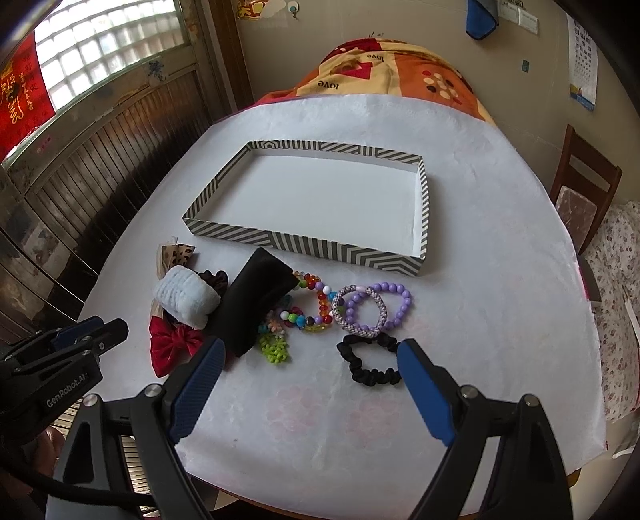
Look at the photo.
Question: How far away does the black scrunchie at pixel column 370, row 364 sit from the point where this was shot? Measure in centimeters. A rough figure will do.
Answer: about 22 cm

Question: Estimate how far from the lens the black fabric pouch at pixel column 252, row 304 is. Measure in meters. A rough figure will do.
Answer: about 0.23 m

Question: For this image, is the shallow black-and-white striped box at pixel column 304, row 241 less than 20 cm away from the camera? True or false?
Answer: false

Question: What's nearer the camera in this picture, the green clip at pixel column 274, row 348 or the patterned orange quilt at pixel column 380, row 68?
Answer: the green clip

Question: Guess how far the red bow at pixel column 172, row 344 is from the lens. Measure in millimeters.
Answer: about 235 mm

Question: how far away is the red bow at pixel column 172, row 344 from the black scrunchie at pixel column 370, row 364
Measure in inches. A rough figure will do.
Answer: about 8 in

